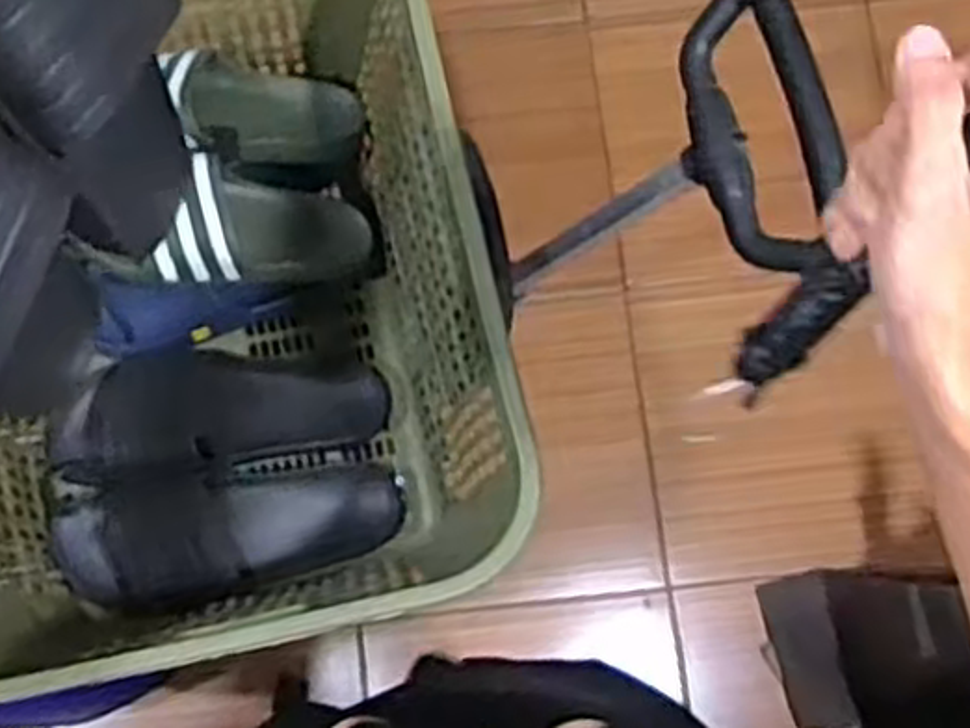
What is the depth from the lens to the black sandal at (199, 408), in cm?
104.9
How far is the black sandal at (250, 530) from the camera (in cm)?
100.5
